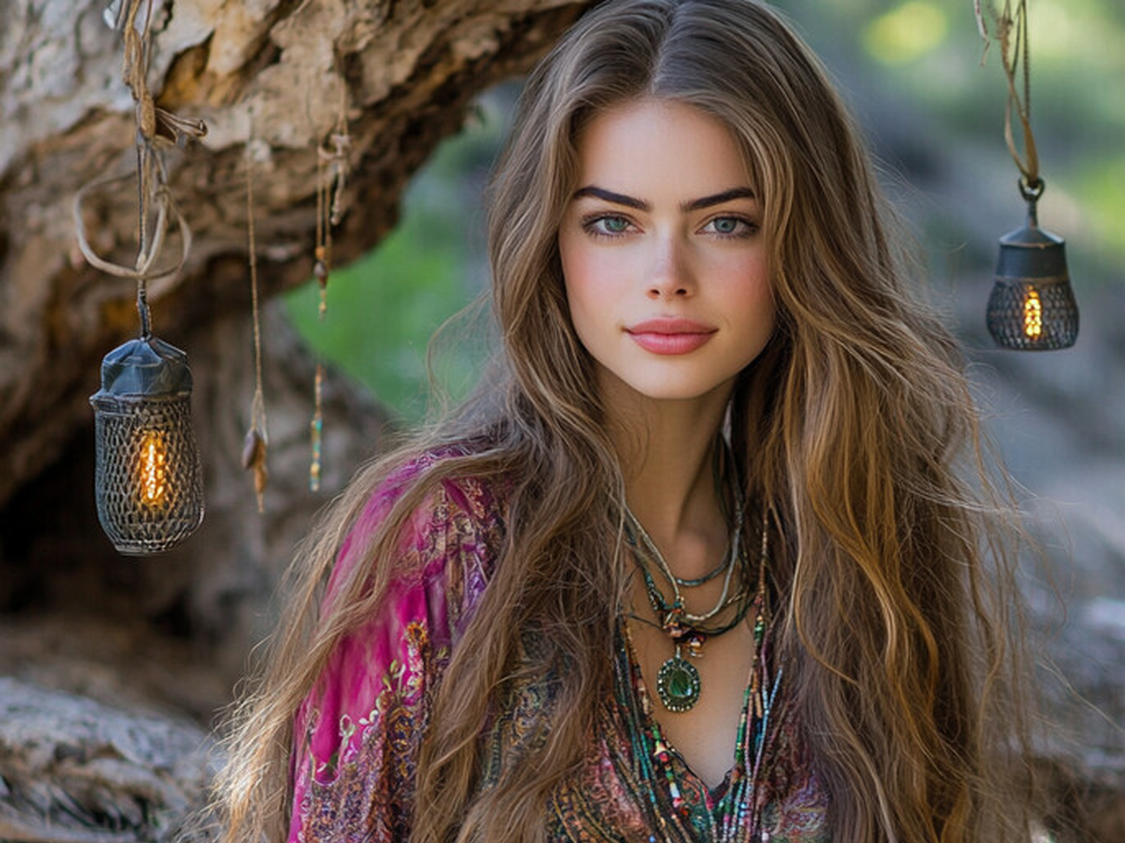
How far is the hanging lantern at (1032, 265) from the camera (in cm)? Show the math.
Edge pixels: (1039, 179), (1038, 351)
Actual size ≈ 10.2 cm
Size in the image = √((1039 - 1038)² + (351 - 179)²) = 172 px
Focal length ≈ 4070 px
Depth = focal length · actual size / size in the image = 4070 · 10.2 / 172 = 241.4 cm
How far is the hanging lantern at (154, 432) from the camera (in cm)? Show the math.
Edge pixels: (133, 338), (156, 553)
Actual size ≈ 11.2 cm
Size in the image = √((156 - 133)² + (553 - 338)²) = 216 px
Depth = focal length · actual size / size in the image = 4070 · 11.2 / 216 = 211.0 cm
